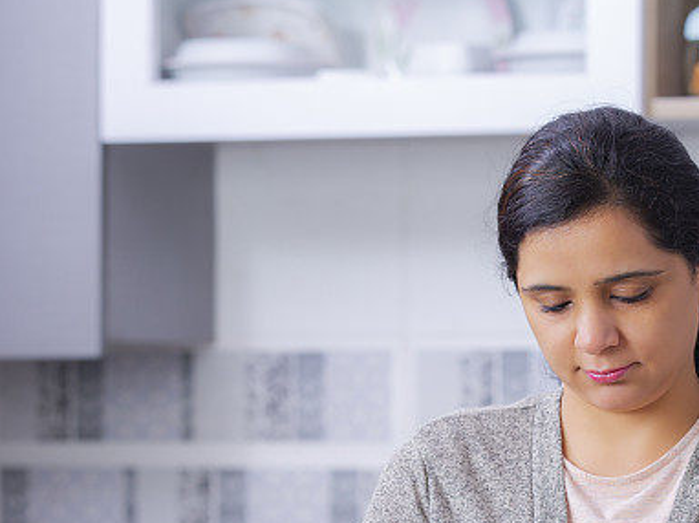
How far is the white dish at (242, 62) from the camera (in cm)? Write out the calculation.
Edge pixels: (164, 67), (319, 64)
Physical span ≈ 17.8 cm
Span in pixels = √((319 - 164)² + (67 - 64)²) = 155 px
Focal length ≈ 3440 px
Depth = focal length · physical span / span in pixels = 3440 · 17.8 / 155 = 395.0 cm
